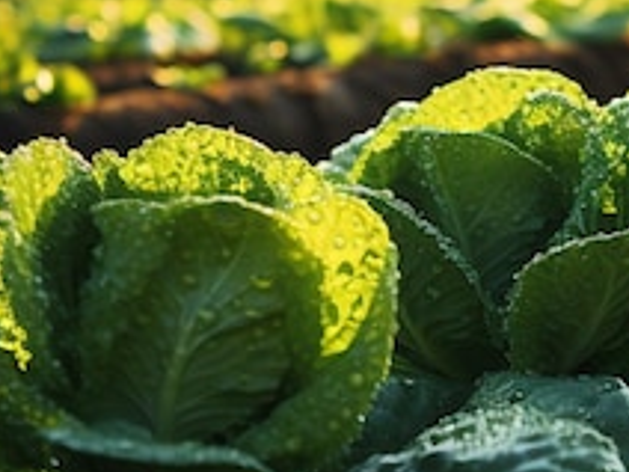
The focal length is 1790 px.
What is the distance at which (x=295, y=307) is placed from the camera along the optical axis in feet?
7.26

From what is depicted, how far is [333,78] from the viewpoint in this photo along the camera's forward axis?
7.27 metres

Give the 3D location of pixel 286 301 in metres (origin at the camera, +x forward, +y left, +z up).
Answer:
(2.21, 0.03, -0.08)

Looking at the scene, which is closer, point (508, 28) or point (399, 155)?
point (399, 155)

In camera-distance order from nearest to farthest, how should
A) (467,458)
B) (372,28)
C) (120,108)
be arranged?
(467,458)
(120,108)
(372,28)

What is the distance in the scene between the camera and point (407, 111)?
114 inches

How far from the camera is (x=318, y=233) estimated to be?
2229 millimetres

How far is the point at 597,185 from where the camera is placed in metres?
2.71

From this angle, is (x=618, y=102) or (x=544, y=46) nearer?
(x=618, y=102)

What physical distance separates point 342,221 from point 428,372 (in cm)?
73

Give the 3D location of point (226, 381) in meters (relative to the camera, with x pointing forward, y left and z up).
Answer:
(2.23, 0.11, -0.18)

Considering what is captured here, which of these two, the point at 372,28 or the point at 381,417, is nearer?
the point at 381,417

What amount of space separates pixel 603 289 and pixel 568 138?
0.30 m

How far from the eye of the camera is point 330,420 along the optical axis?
2.19m

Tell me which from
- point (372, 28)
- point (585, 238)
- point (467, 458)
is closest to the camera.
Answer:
point (467, 458)

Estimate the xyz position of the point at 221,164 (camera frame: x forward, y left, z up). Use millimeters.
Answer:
(2313, 118, 91)

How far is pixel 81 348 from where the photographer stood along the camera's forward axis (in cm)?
224

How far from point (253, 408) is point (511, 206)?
2.43 feet

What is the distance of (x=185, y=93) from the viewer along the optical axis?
270 inches

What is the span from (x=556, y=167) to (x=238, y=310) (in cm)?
89

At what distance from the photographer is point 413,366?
9.49 feet

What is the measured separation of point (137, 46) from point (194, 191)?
5.89m

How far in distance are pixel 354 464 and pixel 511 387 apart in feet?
0.94
